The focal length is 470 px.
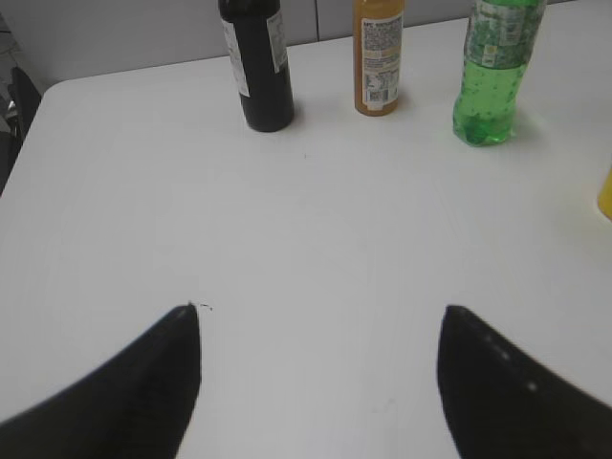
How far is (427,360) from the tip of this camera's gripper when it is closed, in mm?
266

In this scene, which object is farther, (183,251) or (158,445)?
(183,251)

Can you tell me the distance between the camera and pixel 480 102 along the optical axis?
0.442m

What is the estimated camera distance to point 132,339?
39.0 centimetres

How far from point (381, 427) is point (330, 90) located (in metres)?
0.412

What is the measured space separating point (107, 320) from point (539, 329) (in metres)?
0.351

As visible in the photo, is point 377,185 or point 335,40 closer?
point 377,185

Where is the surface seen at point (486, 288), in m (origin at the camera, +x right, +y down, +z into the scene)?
(0.147, 0.060, 0.393)

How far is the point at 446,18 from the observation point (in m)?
0.673

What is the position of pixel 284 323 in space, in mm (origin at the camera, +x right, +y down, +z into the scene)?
(-20, 89, 390)

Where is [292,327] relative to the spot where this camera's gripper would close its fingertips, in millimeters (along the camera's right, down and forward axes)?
(-16, 59, 266)

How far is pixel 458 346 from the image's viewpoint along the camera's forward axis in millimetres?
105

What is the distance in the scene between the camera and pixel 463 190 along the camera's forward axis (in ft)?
1.528

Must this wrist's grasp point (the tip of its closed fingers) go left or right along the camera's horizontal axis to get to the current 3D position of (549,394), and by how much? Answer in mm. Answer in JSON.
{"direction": "right", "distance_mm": 38}

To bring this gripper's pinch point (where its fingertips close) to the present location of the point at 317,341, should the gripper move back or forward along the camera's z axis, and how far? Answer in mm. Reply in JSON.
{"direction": "forward", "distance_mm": 256}

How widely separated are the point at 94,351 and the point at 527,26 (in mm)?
429

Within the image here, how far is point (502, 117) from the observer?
0.458 meters

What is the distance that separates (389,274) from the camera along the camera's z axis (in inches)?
16.18

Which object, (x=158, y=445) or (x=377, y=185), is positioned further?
(x=377, y=185)

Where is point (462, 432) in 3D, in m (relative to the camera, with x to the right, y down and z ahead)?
(0.034, 0.048, 0.104)

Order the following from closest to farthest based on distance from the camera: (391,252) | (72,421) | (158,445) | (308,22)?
(72,421) < (158,445) < (391,252) < (308,22)

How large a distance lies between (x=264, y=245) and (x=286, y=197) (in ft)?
0.210

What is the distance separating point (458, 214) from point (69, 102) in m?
0.514

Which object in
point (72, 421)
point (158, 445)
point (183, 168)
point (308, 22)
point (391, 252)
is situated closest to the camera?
point (72, 421)

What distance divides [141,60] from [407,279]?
49.1 cm

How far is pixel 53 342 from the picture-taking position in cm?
39.2

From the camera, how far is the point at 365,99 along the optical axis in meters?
0.535
